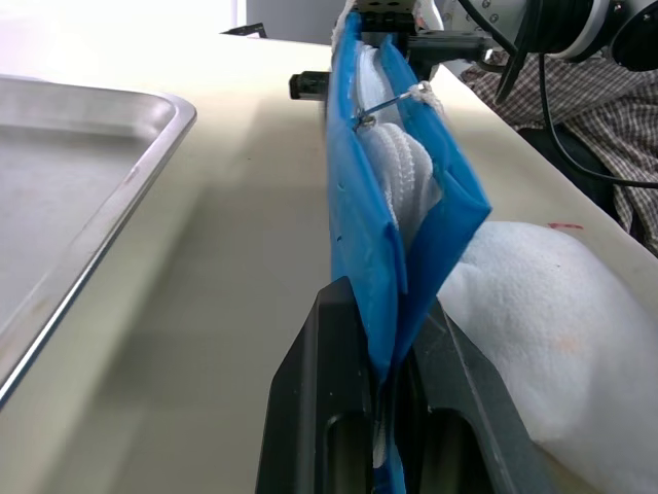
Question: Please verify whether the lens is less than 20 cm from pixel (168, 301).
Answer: yes

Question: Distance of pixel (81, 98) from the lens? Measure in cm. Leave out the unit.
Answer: 26.8

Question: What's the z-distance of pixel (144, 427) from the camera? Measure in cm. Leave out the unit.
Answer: 11.1

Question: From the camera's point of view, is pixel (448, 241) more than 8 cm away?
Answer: no

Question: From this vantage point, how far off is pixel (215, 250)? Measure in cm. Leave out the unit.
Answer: 17.9

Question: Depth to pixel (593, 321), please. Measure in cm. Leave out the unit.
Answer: 15.1

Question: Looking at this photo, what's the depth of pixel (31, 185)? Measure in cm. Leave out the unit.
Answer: 21.2

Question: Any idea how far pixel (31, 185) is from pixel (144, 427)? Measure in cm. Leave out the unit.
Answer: 17.0

